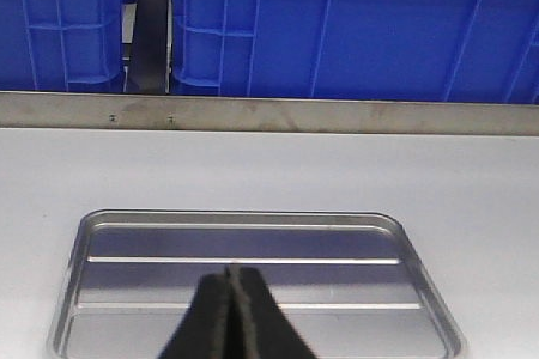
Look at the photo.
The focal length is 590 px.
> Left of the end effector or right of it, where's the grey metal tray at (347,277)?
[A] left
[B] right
B
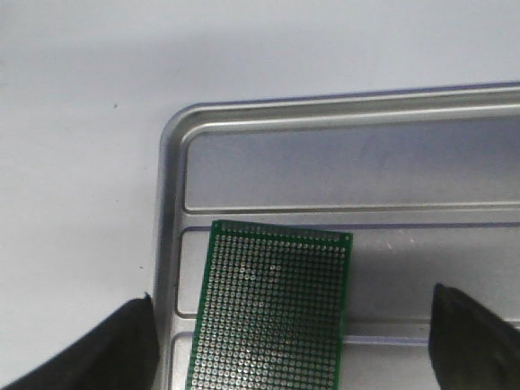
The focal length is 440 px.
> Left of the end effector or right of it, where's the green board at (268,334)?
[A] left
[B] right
A
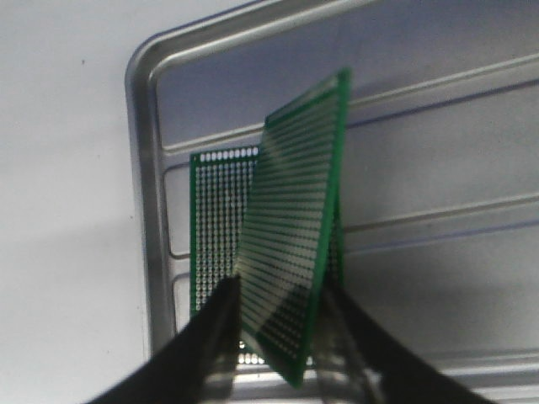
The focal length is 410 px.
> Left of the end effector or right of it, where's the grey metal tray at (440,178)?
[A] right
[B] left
A
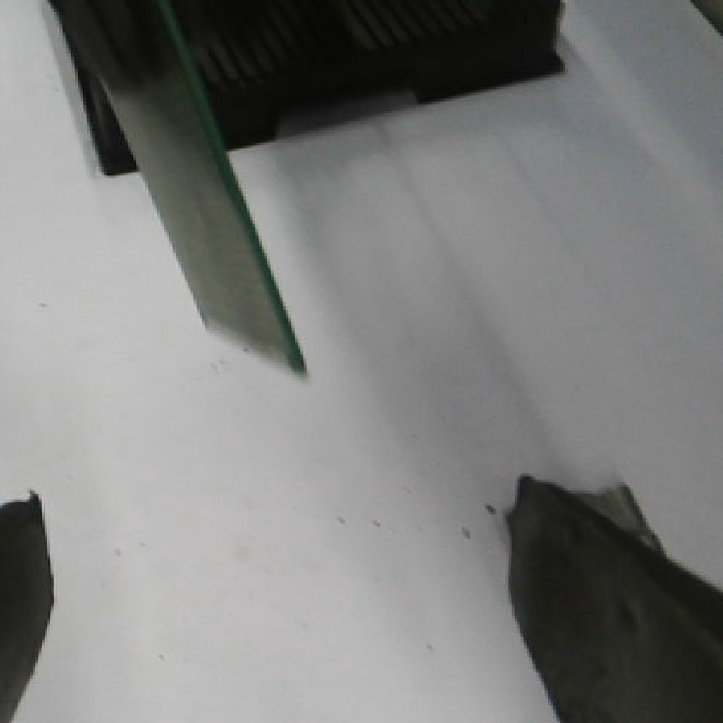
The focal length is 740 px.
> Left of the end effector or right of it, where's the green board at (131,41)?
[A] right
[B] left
B
